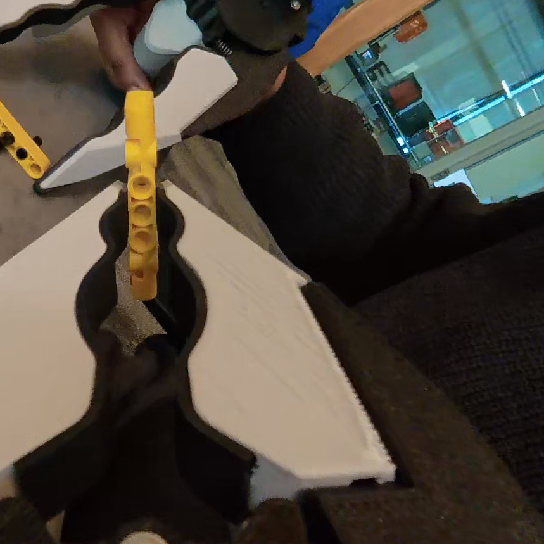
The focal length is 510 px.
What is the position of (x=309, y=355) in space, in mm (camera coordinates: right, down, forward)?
(4, 13, 86)

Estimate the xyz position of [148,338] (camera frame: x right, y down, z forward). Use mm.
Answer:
(-73, 36, 280)

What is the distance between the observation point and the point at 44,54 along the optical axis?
0.24 m

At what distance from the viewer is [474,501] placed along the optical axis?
0.07m

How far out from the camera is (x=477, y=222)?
1.304ft

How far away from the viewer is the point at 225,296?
0.09 m

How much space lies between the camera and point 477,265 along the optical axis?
1.078ft

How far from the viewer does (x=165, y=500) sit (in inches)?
7.91

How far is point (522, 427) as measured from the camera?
23.2cm

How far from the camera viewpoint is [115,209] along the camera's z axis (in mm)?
113

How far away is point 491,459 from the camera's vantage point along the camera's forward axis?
3.03 inches
